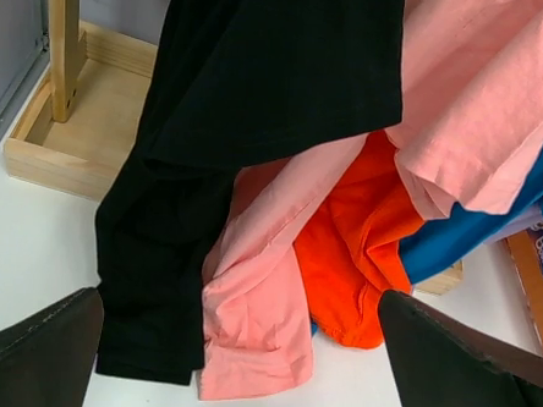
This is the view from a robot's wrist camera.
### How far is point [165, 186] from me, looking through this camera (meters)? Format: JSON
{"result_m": 0.417}

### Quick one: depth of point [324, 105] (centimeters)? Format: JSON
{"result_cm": 25.1}

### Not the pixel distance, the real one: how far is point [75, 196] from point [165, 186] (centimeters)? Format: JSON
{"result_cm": 19.6}

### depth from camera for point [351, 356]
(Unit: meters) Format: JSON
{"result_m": 0.557}

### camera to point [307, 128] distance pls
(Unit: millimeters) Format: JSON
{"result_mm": 257}

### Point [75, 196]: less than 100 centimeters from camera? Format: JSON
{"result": true}

